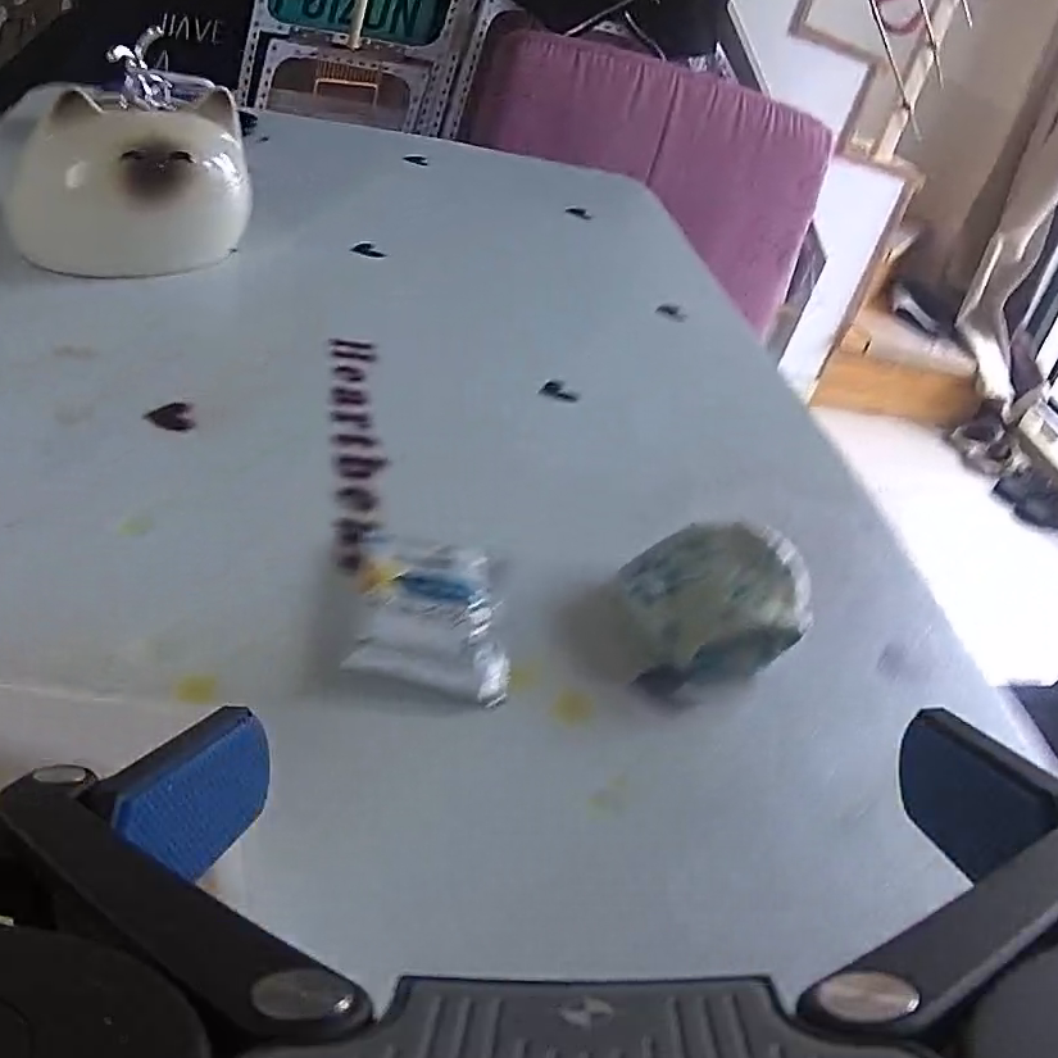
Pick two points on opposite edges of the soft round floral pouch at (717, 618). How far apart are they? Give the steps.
True size ≈ 8.1 cm
Edge pixels: (685, 528), (739, 681)
Size in pixels = √((739 - 685)² + (681 - 528)²) = 162 px
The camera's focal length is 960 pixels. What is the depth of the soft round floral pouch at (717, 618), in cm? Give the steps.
Depth = focal length × true size / size in pixels = 960 × 8.1 / 162 = 48.0 cm
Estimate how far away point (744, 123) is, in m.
1.825
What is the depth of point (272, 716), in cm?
34.9
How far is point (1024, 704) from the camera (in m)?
1.039
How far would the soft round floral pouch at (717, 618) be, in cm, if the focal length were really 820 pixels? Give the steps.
Depth = focal length × true size / size in pixels = 820 × 8.1 / 162 = 41.0 cm
